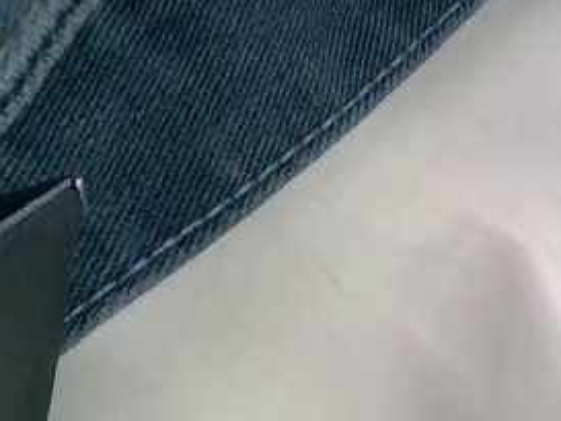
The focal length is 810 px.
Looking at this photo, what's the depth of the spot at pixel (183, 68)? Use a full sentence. The camera is separated from the spot at pixel (183, 68) by 11 centimetres.
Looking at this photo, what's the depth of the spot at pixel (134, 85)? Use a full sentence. The camera is separated from the spot at pixel (134, 85) by 11 centimetres.
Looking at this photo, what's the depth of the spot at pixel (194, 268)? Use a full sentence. The camera is separated from the spot at pixel (194, 268) by 12 centimetres.
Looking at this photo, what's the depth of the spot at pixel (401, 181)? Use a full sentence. The camera is separated from the spot at pixel (401, 181) by 14 centimetres.
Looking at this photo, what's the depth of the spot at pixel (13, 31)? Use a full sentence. The camera is separated from the spot at pixel (13, 31) by 8 centimetres.
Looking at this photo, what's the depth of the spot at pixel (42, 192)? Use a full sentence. The camera is separated from the spot at pixel (42, 192) by 8 centimetres.
